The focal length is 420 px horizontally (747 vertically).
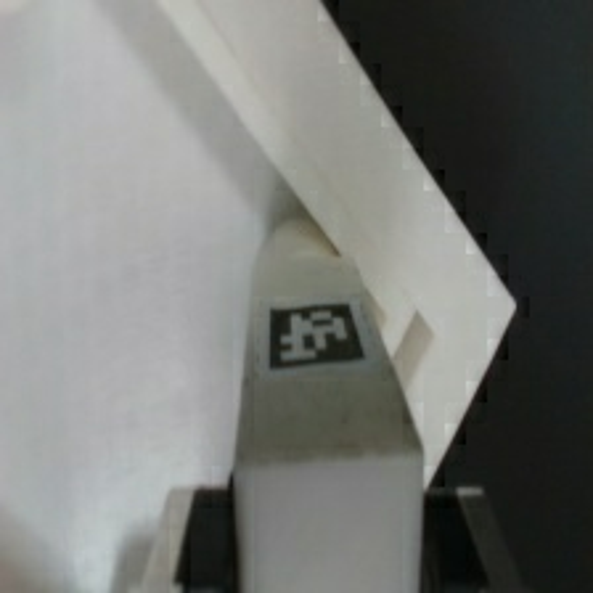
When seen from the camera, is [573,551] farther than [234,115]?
Yes

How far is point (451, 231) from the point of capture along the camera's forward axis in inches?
5.02

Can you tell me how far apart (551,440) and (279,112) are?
14.5 centimetres

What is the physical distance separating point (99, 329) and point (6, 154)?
42 mm

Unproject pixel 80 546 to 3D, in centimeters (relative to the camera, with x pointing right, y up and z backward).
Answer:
(-8.6, -5.6, -16.4)

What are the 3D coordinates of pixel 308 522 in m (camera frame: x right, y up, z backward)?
(0.001, -0.020, -0.064)

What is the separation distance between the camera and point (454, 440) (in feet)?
0.573

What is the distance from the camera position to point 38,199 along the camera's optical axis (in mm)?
139

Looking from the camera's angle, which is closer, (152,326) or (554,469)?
(152,326)

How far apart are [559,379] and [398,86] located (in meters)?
0.100

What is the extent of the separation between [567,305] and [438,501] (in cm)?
12.1

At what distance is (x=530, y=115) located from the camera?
0.153m

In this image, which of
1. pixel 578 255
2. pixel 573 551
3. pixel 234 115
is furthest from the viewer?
pixel 573 551

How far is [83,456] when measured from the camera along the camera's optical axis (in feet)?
0.515

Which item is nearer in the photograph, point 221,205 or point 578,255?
point 221,205

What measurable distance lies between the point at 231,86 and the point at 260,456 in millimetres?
69

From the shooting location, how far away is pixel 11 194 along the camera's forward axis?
138mm

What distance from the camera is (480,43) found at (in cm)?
14.6

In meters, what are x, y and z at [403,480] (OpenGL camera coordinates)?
(0.016, -0.016, -0.064)

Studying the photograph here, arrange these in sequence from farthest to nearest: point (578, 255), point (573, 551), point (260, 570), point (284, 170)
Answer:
point (573, 551), point (578, 255), point (284, 170), point (260, 570)

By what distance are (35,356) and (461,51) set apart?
0.530ft

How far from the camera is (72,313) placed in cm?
14.7

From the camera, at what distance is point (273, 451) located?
6.3 centimetres
